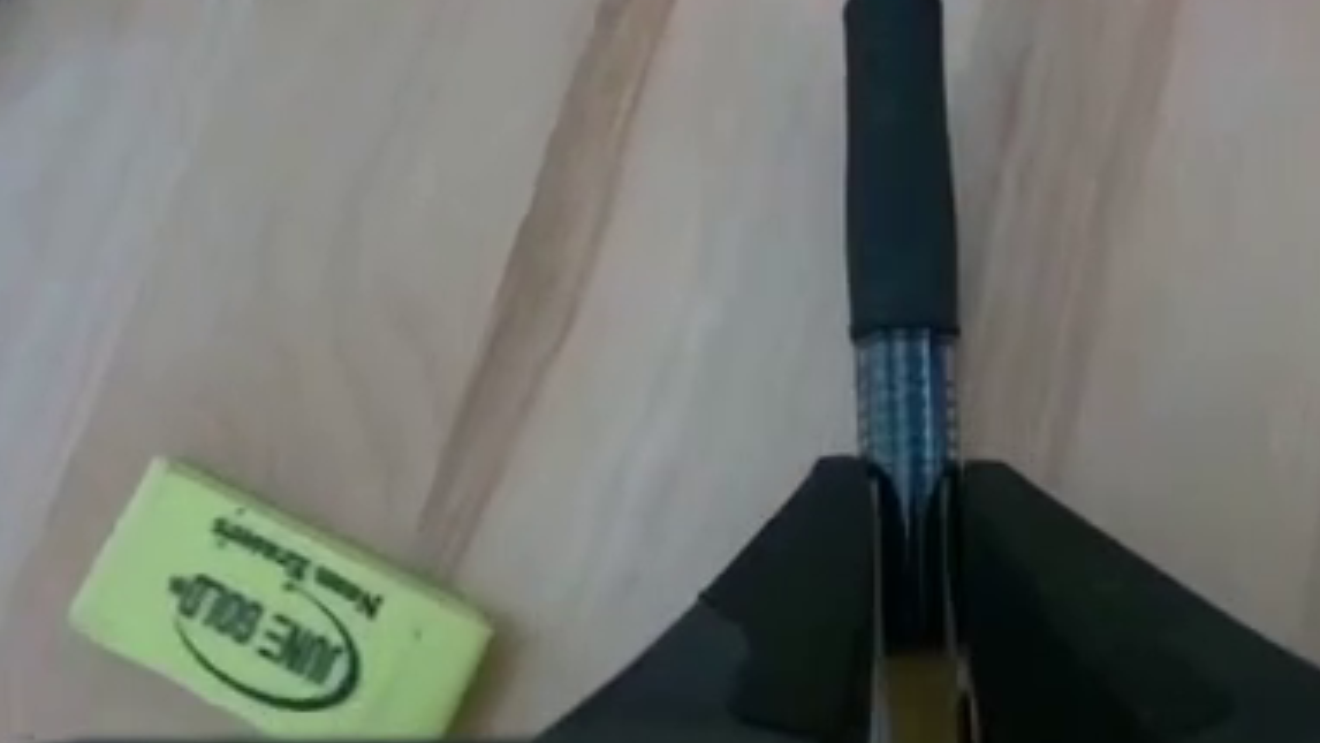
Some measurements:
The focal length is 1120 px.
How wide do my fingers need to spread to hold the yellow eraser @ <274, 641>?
21 millimeters

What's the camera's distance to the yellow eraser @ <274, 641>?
119 millimeters

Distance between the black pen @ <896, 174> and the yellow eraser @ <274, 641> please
82 millimeters

